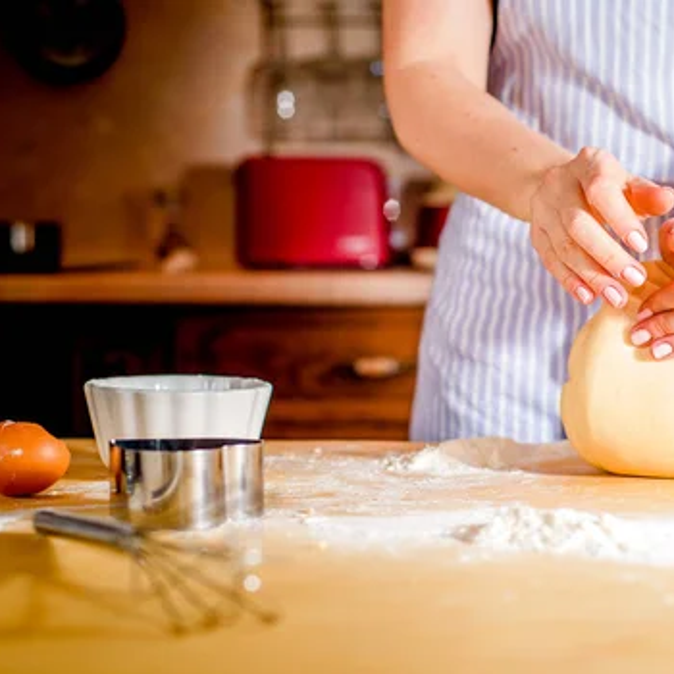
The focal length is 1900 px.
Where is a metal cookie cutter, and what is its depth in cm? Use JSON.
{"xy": [185, 482], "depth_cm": 117.9}
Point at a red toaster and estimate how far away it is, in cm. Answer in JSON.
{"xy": [311, 212], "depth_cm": 312.3}
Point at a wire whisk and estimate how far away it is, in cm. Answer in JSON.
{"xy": [168, 569], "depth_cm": 108.6}
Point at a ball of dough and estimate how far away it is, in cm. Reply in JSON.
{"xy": [665, 403], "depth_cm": 142.3}
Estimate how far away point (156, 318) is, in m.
2.923
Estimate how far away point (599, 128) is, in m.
1.817
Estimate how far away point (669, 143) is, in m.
1.810
